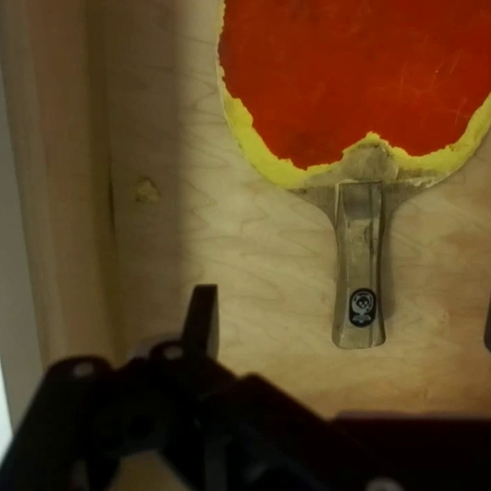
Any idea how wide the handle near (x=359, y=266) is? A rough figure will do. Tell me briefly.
About 25 millimetres, judging by the image.
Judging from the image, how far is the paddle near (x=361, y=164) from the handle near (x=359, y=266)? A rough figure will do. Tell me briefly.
Straight line: 59 millimetres.
